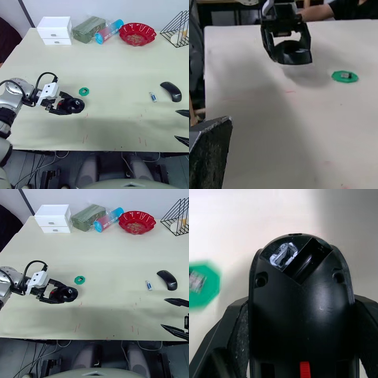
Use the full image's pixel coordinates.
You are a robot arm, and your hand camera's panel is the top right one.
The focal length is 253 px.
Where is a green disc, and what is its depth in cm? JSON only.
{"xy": [345, 77], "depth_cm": 45.7}
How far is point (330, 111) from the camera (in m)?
0.359
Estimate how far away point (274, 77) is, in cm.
46.2
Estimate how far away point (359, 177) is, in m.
0.249
